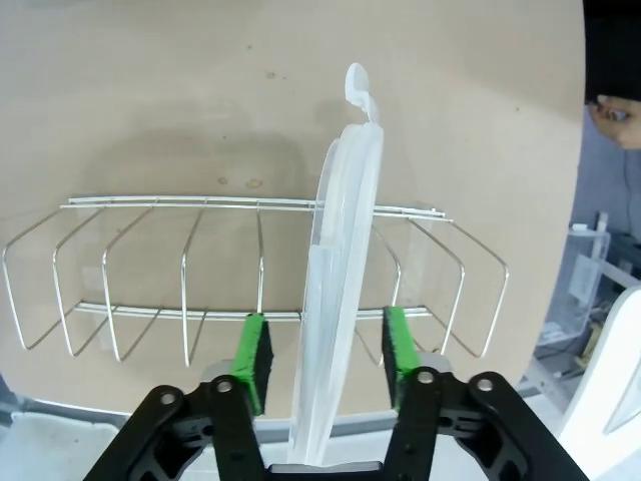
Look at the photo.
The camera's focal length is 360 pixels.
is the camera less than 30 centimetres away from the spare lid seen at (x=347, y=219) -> Yes
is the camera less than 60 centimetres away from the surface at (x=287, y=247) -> Yes
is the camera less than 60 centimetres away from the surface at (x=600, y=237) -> No
